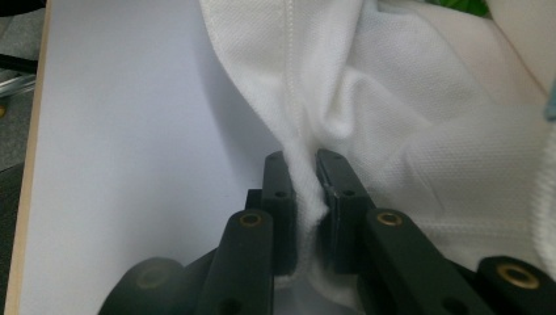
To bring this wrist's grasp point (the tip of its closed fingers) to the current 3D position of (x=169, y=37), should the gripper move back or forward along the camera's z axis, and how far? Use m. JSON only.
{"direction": "forward", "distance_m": 0.053}

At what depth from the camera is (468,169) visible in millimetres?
85

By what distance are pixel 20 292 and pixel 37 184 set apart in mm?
47

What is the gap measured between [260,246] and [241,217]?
0.01 meters

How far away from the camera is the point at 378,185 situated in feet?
0.30

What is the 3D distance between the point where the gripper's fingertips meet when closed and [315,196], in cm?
2.7

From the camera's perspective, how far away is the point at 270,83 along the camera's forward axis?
0.342 ft

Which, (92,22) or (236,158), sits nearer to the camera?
(236,158)

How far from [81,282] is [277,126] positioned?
0.320 ft

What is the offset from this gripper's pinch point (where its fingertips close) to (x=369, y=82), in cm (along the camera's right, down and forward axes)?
(2.8, -3.7, 0.4)

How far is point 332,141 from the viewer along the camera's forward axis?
4.14 inches

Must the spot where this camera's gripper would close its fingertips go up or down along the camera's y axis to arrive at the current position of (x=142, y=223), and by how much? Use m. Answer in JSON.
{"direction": "down", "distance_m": 0.021}

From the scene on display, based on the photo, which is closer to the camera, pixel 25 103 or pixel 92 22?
pixel 92 22

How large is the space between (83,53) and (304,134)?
5.99 inches

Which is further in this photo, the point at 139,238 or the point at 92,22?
the point at 92,22

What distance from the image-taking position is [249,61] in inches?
4.12

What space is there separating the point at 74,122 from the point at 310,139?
12.5cm

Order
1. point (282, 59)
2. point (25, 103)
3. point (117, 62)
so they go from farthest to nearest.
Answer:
1. point (25, 103)
2. point (117, 62)
3. point (282, 59)

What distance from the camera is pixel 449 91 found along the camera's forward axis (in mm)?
99

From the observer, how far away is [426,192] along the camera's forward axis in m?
0.09

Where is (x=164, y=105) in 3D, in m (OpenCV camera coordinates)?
(-0.057, -0.026, 0.143)

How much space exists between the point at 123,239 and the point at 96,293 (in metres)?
0.02

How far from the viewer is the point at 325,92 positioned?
0.11 metres

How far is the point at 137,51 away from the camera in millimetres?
163

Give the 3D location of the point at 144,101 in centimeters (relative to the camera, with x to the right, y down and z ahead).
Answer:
(-6.8, -2.8, 14.6)

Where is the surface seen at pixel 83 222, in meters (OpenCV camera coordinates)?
(-0.084, 0.028, 0.122)

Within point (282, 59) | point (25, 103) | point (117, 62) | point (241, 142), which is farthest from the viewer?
point (25, 103)
